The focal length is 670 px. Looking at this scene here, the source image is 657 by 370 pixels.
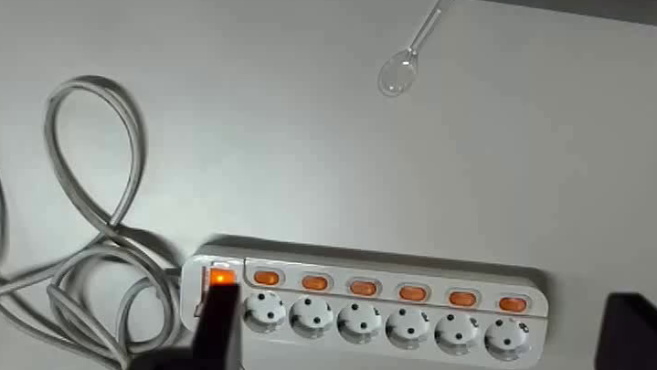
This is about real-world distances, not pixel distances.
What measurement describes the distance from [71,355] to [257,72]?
12.98 inches

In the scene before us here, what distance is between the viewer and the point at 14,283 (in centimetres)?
60.9

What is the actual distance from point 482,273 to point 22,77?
445mm

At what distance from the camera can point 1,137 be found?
0.60 meters

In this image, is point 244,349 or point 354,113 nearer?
point 354,113

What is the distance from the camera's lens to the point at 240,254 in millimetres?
586

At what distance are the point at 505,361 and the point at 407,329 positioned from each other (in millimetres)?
87

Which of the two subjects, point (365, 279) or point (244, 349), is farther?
point (244, 349)

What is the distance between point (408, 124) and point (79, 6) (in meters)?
0.30

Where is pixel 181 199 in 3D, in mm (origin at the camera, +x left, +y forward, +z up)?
(134, 606, -14)

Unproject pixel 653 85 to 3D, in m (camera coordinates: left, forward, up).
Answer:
(-0.266, 0.572, 0.081)

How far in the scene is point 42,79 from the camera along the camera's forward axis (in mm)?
594

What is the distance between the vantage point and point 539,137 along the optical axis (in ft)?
1.91

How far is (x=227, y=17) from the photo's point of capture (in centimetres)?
57.7

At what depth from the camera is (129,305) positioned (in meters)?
0.62

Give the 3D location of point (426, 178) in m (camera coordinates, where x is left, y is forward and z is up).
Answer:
(-0.085, 0.592, 0.005)

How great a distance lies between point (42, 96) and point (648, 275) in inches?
22.00

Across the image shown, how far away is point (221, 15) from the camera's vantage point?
0.58 metres

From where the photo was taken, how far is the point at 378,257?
60.4 centimetres

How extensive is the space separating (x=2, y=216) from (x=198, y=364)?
1.885 ft

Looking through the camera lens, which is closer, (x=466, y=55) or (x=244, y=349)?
(x=466, y=55)
